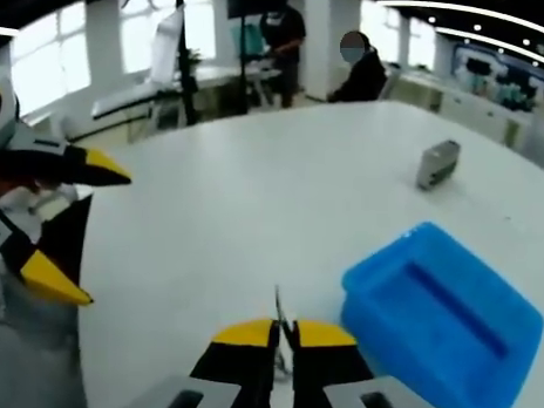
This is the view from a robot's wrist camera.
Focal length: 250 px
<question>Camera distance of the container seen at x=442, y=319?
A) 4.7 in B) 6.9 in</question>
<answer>B</answer>
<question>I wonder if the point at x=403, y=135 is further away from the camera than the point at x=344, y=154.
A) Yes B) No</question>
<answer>A</answer>
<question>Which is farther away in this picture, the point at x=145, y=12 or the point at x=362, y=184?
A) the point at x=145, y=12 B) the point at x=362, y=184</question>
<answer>A</answer>
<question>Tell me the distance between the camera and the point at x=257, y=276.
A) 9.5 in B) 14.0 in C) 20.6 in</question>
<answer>A</answer>
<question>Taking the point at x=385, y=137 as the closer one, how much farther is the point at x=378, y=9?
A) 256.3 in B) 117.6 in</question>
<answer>B</answer>
